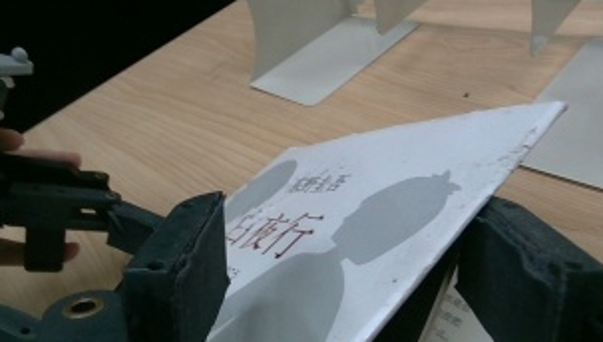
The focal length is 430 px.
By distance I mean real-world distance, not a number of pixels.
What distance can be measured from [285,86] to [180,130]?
0.315 ft

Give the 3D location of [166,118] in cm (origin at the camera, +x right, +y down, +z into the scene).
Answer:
(-12.2, -4.7, 39.3)

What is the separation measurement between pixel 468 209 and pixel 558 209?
0.135m

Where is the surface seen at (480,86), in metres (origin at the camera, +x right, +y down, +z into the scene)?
(0.115, -0.054, 0.279)

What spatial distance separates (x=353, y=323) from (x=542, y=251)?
34 millimetres

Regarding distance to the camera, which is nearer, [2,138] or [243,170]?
[2,138]

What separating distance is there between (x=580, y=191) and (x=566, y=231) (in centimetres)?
2.5

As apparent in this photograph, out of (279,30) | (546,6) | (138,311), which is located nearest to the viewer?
(138,311)

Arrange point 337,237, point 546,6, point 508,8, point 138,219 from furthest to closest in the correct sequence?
point 508,8, point 546,6, point 138,219, point 337,237

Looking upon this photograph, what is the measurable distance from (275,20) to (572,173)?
0.264 meters

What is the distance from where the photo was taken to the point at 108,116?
1.438 feet

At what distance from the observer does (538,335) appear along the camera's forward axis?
6.6 cm

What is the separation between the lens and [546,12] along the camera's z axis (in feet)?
0.804

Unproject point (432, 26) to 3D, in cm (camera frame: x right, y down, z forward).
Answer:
(10.8, -11.8, 36.0)

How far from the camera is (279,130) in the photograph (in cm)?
31.7

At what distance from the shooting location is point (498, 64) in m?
0.291

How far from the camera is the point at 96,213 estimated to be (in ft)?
0.713

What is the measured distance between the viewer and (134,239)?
21.6 cm

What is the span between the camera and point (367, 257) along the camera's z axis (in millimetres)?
91

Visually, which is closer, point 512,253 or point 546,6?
point 512,253

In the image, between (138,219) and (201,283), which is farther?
(138,219)

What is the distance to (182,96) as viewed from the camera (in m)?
0.417

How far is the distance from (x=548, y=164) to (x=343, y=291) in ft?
0.559
